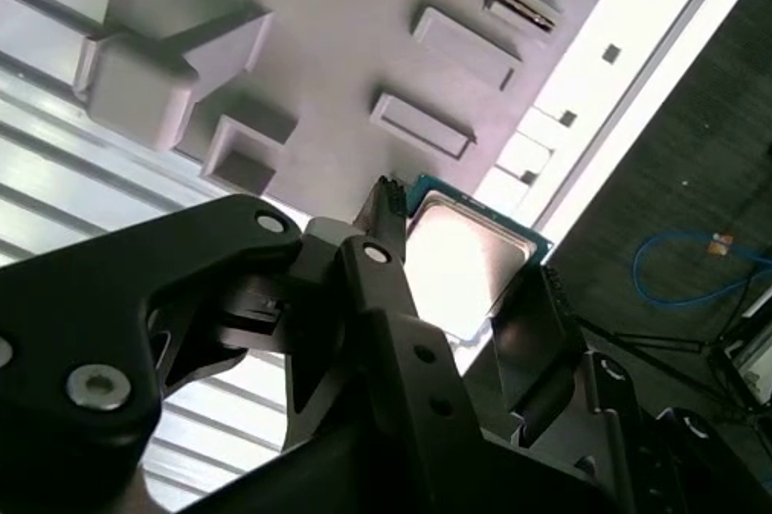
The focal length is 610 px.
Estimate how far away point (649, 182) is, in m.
1.24
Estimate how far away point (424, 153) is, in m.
0.34
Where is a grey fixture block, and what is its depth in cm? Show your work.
Position in the image: (443, 34)
Opposite edges: (418, 19), (512, 77)
Span in the image = √((512 - 418)² + (77 - 19)²) = 110 px
Real span ≈ 5.6 cm
Depth = focal length · real span / span in the image = 610 · 5.6 / 110 = 31.1 cm
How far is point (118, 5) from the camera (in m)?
0.31
